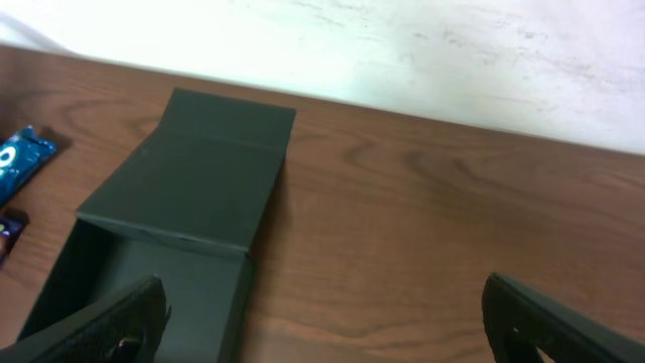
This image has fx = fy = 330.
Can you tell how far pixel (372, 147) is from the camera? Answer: roughly 0.502 m
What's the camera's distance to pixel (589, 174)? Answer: roughly 0.501 m
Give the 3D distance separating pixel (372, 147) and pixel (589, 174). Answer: roughly 0.339 m
